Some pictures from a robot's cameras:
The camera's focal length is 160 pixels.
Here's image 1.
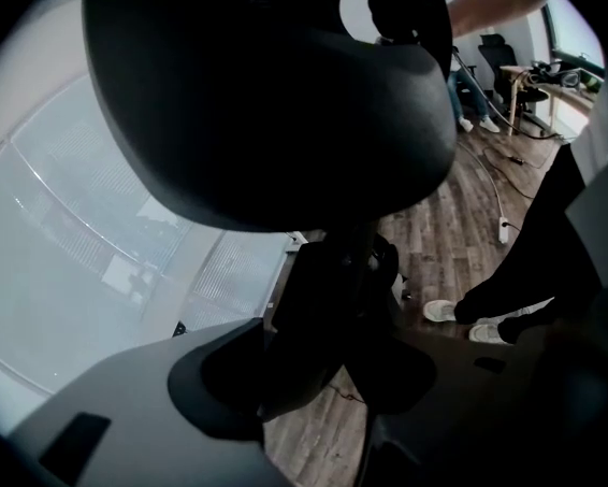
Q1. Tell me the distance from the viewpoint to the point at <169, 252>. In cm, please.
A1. 85.8 cm.

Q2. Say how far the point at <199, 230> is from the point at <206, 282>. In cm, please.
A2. 37.2 cm.

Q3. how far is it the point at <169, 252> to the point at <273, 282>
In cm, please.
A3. 94.8 cm.

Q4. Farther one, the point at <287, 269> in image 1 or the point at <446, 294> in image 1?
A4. The point at <287, 269> in image 1.

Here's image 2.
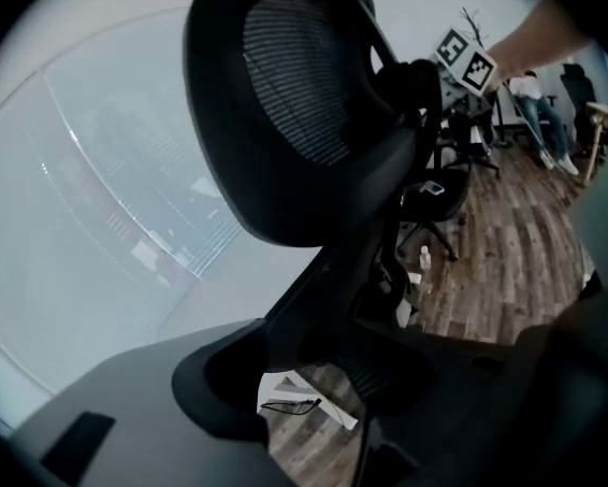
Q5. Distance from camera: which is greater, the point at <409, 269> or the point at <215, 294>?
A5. The point at <409, 269>.

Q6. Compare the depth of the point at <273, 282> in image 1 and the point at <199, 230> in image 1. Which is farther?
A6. The point at <273, 282> in image 1.

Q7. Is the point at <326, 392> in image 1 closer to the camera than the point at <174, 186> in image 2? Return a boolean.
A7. False

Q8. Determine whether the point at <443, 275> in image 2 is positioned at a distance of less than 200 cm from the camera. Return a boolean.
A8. True

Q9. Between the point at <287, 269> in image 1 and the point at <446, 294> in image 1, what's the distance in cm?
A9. 131.7 cm.

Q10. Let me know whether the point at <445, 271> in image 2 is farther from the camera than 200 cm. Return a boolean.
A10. False

